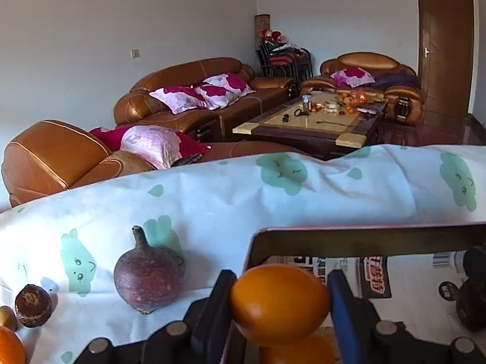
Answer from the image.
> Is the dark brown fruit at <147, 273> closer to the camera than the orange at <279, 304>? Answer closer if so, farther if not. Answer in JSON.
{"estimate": "farther"}
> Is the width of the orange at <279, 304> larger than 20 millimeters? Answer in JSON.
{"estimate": true}
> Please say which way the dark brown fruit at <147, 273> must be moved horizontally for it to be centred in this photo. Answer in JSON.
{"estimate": "right"}
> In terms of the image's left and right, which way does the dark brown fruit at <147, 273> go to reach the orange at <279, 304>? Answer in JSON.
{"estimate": "right"}
